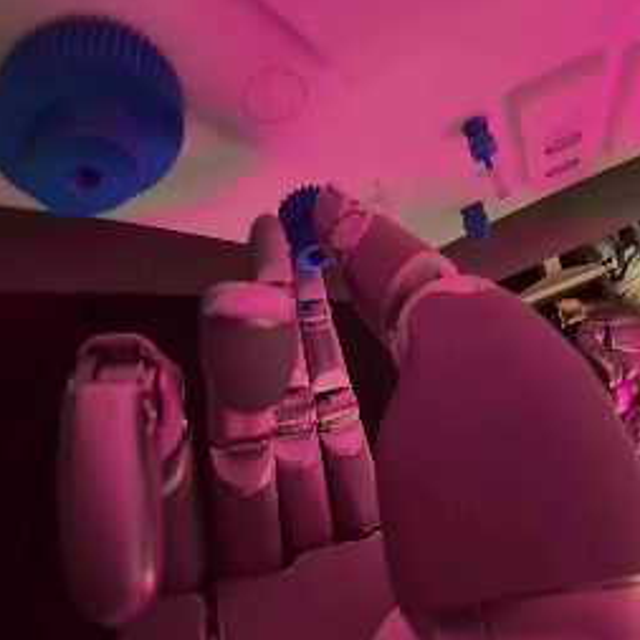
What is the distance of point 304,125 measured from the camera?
0.431ft

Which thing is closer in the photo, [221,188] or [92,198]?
[92,198]

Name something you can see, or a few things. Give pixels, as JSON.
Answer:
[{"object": "small blue gear", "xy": [309, 216]}]

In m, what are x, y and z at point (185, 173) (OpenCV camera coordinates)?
(-0.058, -0.050, 0.138)

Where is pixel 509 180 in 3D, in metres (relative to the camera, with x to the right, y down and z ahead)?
(0.135, -0.084, 0.215)

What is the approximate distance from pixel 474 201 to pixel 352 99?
0.507 feet

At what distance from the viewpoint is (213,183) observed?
5.95 inches

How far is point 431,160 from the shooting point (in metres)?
0.176

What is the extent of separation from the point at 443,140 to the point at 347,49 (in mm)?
83

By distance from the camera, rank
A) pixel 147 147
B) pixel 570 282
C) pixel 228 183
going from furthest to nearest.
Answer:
pixel 570 282
pixel 228 183
pixel 147 147

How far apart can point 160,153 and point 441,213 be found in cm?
20.9

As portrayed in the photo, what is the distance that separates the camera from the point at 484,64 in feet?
0.369

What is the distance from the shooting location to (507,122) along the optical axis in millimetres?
150

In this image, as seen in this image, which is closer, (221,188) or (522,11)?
(522,11)

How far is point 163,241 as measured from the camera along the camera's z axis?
19.9cm

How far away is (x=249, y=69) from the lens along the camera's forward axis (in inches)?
3.94

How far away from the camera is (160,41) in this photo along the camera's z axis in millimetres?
81

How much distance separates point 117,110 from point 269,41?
0.152ft
